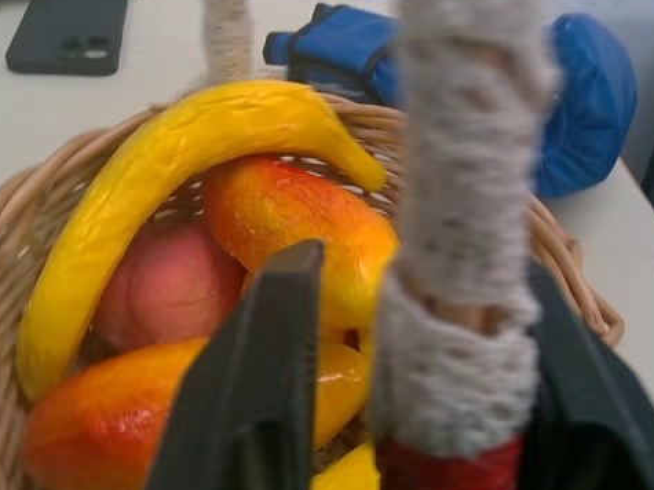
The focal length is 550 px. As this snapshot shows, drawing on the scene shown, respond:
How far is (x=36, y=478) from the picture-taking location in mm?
165

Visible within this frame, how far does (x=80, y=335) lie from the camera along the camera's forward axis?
0.173 metres

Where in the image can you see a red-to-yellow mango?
[303, 227]

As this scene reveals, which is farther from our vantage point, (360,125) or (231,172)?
(360,125)

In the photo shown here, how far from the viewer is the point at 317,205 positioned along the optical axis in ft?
0.594

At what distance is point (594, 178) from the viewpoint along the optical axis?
1.076 ft

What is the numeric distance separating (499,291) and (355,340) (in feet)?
0.425

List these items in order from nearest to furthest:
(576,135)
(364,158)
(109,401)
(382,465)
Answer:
(382,465) → (109,401) → (364,158) → (576,135)

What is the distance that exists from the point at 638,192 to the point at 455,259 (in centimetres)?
41.9

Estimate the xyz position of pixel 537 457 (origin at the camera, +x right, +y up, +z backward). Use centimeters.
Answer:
(2.3, -2.4, -6.0)

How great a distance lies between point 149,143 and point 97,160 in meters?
0.043

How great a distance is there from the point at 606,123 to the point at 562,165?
0.116ft

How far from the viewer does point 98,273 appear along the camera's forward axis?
172 mm

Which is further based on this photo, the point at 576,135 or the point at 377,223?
the point at 576,135

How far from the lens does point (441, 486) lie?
6.2cm

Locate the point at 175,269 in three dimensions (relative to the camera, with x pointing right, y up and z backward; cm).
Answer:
(-5.3, -0.8, -19.6)

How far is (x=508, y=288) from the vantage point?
0.201 feet

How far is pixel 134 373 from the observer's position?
0.165 meters
